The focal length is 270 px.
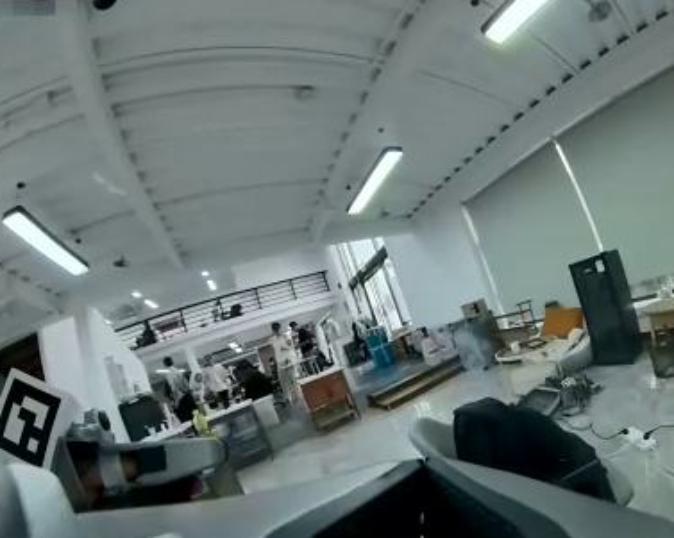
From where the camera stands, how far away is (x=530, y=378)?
178.0 centimetres

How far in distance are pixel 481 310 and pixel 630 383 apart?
2590mm

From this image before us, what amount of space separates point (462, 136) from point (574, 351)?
9.015ft

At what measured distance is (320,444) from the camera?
294.7 centimetres

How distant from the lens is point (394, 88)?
1999mm

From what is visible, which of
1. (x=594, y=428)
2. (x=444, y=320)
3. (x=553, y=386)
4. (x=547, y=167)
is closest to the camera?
(x=594, y=428)

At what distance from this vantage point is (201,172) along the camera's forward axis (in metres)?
2.535

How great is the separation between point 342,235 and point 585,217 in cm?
348.5

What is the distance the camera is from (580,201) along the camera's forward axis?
2.315 m

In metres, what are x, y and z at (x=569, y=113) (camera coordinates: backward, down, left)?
(-2.136, -1.868, -2.300)

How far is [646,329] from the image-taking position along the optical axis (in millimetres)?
1507

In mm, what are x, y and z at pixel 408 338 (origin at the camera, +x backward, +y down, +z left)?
(-5398, 1437, -1449)

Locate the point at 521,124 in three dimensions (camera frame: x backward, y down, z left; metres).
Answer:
(-2.702, -1.890, -2.051)

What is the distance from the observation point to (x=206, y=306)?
326.92 inches

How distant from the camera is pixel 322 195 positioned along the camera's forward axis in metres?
3.585

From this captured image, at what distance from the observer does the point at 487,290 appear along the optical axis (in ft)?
12.078

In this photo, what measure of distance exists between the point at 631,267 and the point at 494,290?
79.79 inches

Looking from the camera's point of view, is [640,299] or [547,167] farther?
[547,167]

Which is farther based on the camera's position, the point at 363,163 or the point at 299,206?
the point at 299,206

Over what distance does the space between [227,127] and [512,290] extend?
3830 millimetres

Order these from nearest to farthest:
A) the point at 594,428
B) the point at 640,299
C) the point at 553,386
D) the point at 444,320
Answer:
the point at 594,428
the point at 553,386
the point at 640,299
the point at 444,320

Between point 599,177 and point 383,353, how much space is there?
4.842 metres
